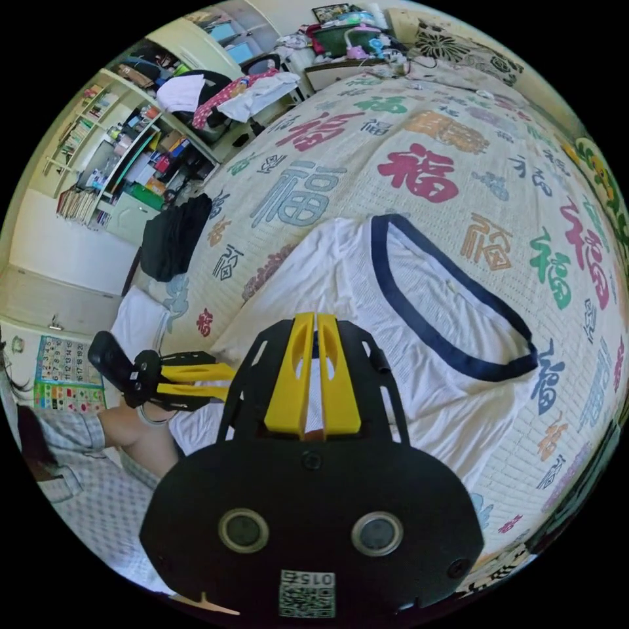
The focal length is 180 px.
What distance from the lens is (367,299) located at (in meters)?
0.198

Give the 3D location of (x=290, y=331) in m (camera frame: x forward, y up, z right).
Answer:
(0.100, -0.006, -0.014)

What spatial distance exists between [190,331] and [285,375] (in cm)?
32.0

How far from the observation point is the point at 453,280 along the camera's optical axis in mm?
165

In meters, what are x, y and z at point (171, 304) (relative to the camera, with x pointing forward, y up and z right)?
(0.346, 0.035, -0.331)

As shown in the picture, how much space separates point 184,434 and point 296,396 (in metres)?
0.369

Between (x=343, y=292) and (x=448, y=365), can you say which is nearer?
(x=448, y=365)

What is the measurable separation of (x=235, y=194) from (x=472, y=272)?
442 mm

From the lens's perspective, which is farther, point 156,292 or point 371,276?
point 156,292

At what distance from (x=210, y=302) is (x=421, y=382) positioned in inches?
12.99

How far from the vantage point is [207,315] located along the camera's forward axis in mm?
289

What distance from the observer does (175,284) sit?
35.2 centimetres

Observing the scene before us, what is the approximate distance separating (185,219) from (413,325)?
1.526 ft

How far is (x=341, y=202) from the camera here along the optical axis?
229 millimetres

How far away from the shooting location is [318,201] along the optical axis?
24.3 centimetres

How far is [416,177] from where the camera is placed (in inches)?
7.68

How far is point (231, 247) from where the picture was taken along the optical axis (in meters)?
0.290

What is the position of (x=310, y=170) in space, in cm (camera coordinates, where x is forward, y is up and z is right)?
(26.2, 26.1, -1.0)

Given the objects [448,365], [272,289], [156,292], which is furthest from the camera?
[156,292]

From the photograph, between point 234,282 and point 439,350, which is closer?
point 439,350

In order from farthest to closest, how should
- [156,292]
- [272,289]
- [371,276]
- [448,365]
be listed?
[156,292], [272,289], [371,276], [448,365]

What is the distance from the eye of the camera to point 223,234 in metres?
0.308

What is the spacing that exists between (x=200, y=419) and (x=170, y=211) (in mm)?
429
